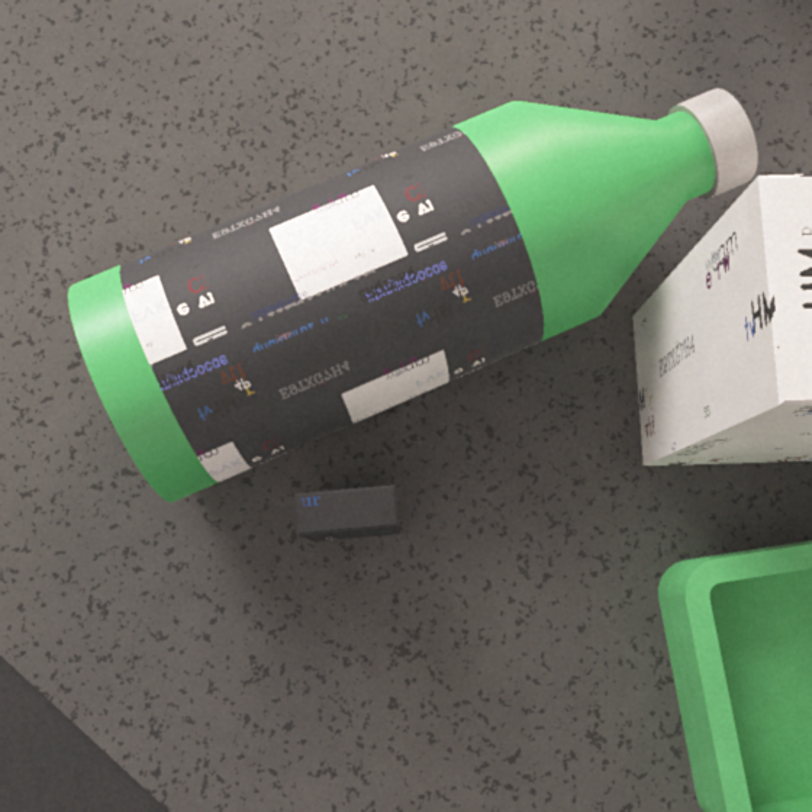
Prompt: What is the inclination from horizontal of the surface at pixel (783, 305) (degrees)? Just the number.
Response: 0

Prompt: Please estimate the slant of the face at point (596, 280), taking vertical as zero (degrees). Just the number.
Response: 34

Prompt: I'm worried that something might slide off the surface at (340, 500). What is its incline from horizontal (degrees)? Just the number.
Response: 1

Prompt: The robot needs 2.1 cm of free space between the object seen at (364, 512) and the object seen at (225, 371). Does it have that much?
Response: No

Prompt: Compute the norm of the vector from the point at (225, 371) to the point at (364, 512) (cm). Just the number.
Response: 5.3

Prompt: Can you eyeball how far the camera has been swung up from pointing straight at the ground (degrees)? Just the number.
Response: 10

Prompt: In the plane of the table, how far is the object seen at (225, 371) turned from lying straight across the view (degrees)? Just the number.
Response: 24

